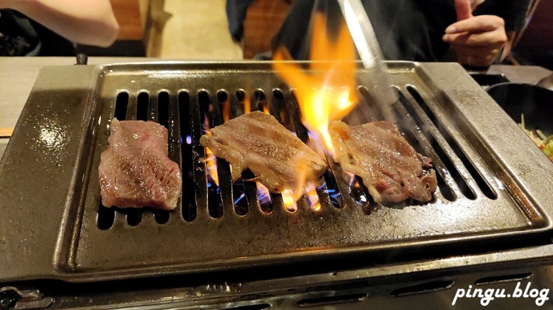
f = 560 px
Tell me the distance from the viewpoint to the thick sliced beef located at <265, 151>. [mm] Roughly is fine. 422 mm
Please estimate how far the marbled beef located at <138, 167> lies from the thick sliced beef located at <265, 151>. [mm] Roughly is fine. 94 mm
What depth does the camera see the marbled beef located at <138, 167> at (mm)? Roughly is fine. 398 mm
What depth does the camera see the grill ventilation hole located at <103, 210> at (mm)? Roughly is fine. 371 mm
